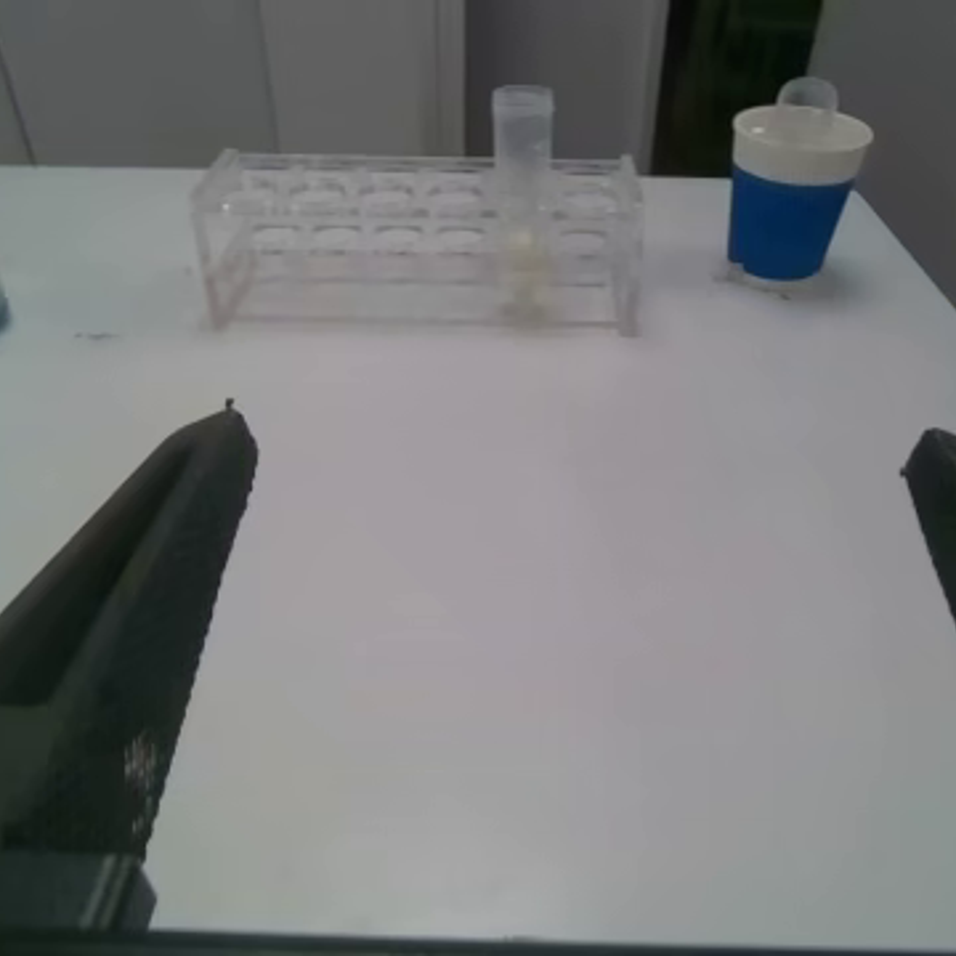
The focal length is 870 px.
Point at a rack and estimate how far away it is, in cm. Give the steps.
Pixel: (423, 240)
Edges: (197, 239), (640, 245)
Span in pixels = √((640 − 197)² + (245 − 239)²) = 443 px
True span ≈ 23.9 cm
Depth = focal length × true span / span in pixels = 870 × 23.9 / 443 = 46.9 cm
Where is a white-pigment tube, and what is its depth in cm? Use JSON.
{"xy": [521, 197], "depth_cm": 46.4}
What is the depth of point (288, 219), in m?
0.469
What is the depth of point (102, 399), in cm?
42.8
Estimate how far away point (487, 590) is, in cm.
33.3
